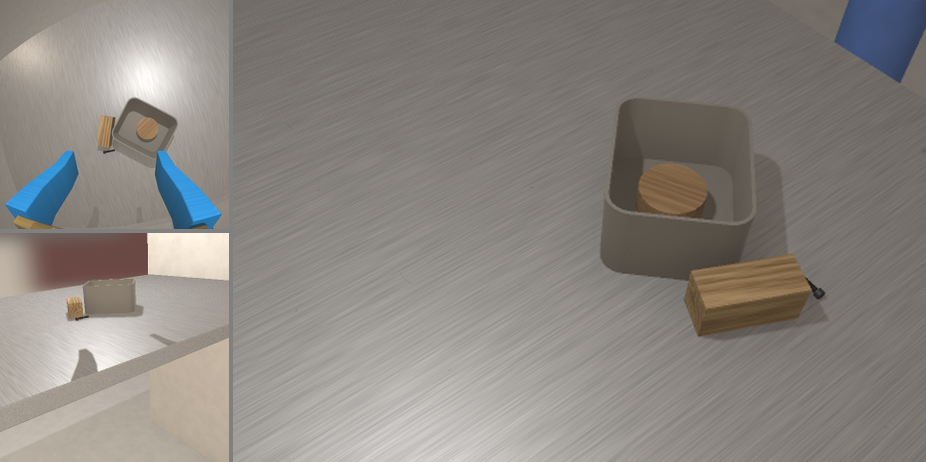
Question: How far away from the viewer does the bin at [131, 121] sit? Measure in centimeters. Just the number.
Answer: 37.8

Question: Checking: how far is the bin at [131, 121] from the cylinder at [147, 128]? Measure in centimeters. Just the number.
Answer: 5.0

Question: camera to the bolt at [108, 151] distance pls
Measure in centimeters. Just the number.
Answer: 38.5

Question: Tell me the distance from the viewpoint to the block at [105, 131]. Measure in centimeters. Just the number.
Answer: 35.7

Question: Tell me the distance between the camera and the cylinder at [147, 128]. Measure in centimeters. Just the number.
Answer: 34.8

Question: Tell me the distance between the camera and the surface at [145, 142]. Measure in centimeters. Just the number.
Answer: 37.0

